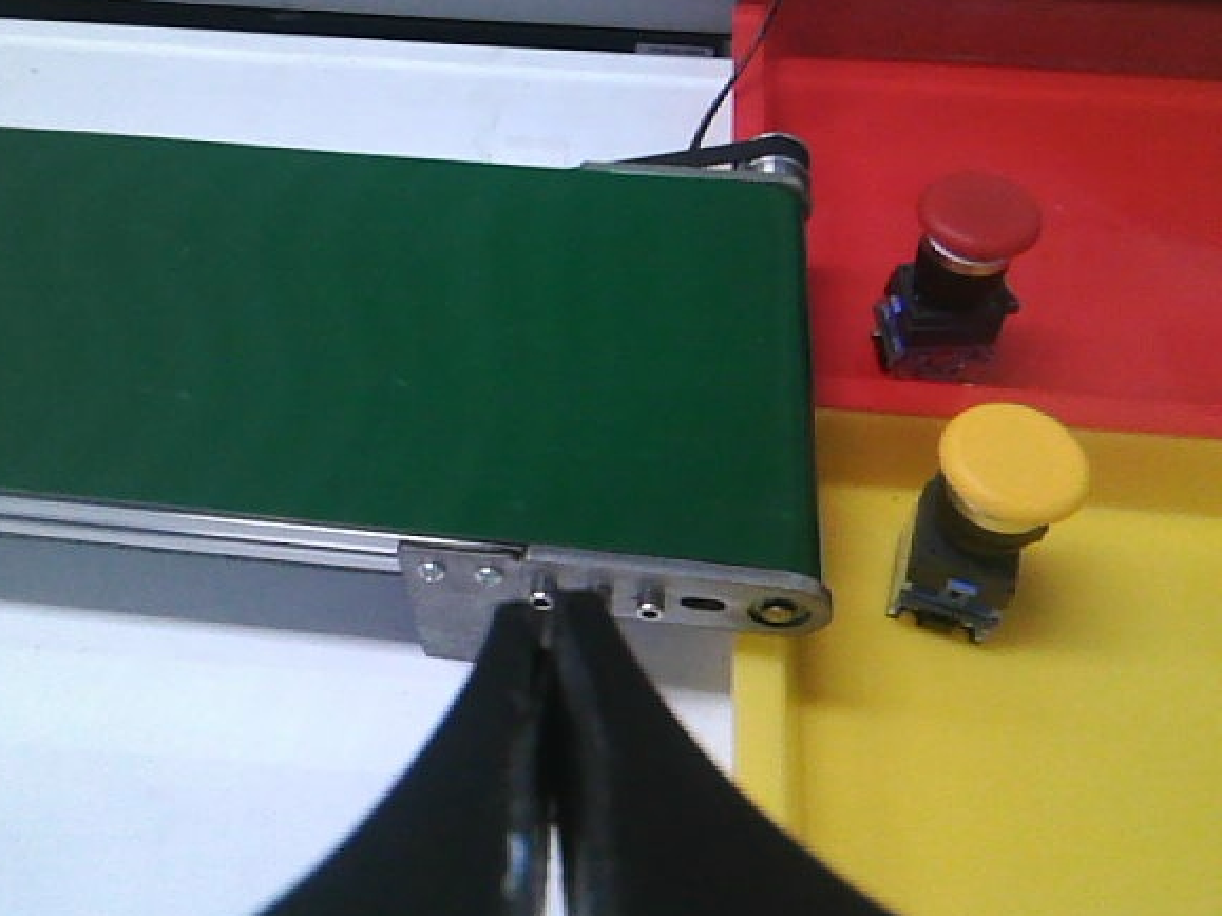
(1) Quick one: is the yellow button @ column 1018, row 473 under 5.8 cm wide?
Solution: Yes.
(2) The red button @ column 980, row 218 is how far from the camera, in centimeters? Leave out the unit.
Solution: 33.2
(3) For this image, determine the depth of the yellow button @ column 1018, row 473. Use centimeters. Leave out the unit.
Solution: 27.5
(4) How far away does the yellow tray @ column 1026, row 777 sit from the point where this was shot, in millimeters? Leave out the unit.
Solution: 302
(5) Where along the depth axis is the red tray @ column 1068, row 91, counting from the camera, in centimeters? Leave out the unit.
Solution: 48.8
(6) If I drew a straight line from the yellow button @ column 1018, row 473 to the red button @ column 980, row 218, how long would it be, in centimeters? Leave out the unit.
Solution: 9.7
